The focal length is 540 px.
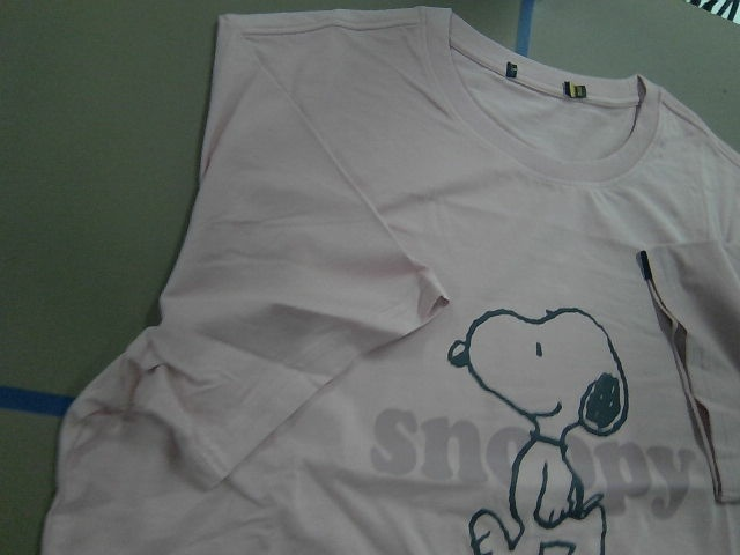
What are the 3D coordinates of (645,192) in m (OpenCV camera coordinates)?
(0.196, -0.063, 0.383)

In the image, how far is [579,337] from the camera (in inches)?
13.29

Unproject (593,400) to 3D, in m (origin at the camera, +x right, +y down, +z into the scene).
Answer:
(0.136, 0.073, 0.329)

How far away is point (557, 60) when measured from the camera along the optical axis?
391 mm

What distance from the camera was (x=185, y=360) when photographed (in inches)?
10.02

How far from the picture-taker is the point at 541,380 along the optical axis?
0.322 metres

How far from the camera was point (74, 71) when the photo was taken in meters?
0.290

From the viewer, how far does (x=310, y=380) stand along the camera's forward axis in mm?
280

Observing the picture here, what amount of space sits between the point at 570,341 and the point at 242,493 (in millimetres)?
211

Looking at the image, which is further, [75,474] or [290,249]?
[290,249]

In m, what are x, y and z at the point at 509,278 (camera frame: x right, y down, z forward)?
(0.086, -0.002, 0.334)

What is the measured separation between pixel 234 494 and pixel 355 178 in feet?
0.604

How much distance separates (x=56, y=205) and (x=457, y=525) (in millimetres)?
266

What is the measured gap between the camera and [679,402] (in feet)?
1.134

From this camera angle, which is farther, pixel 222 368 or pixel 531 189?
pixel 531 189

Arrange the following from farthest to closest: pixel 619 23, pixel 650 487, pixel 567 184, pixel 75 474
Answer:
pixel 619 23, pixel 567 184, pixel 650 487, pixel 75 474

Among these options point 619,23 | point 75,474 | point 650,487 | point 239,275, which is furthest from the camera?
point 619,23

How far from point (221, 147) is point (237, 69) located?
0.051 meters

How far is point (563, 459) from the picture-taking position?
31.3 centimetres

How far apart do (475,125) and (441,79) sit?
3.9cm

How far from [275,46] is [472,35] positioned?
13.9cm

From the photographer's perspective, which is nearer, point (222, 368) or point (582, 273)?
point (222, 368)

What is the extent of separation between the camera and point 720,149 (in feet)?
1.365
